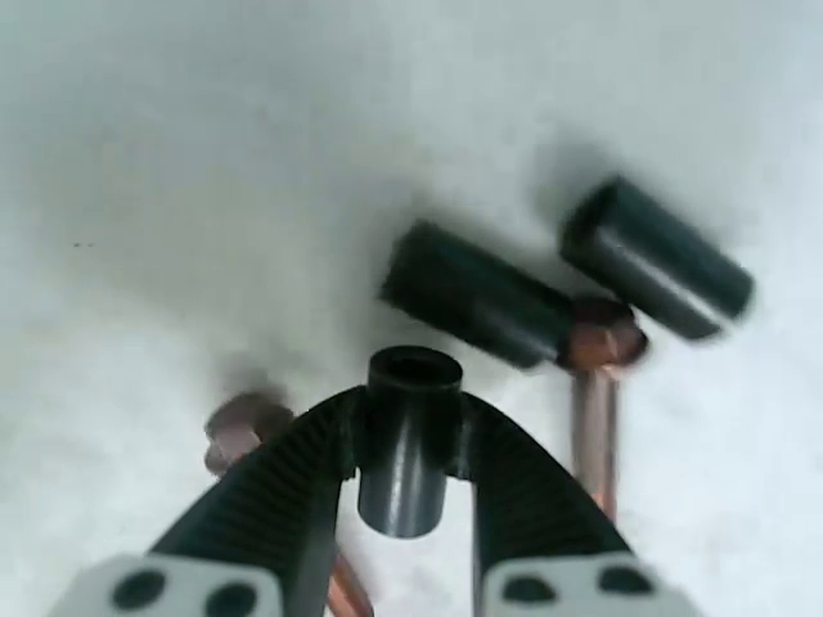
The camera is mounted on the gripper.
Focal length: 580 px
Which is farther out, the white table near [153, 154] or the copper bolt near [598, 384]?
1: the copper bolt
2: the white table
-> 1
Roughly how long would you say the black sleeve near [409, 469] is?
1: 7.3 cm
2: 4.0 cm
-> 2
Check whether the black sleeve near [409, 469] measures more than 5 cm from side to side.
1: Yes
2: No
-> 2
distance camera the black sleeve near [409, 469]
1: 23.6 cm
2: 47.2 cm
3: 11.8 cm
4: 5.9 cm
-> 3
